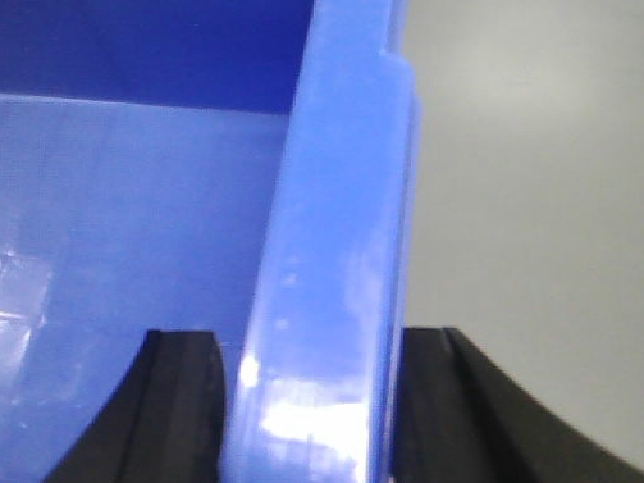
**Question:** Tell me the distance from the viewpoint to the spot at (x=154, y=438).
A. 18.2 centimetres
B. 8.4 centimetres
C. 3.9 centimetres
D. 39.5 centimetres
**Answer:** B. 8.4 centimetres

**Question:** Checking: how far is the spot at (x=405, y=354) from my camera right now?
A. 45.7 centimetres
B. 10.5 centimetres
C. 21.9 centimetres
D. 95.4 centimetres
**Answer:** B. 10.5 centimetres

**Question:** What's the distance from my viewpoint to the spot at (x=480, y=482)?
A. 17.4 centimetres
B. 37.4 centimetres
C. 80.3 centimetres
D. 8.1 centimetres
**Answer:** D. 8.1 centimetres

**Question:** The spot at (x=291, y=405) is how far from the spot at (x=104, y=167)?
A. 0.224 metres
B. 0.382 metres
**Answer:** A. 0.224 metres

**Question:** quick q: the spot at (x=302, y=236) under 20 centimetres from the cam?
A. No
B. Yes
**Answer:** B. Yes

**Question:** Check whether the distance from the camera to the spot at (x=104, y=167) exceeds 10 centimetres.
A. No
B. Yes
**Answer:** B. Yes

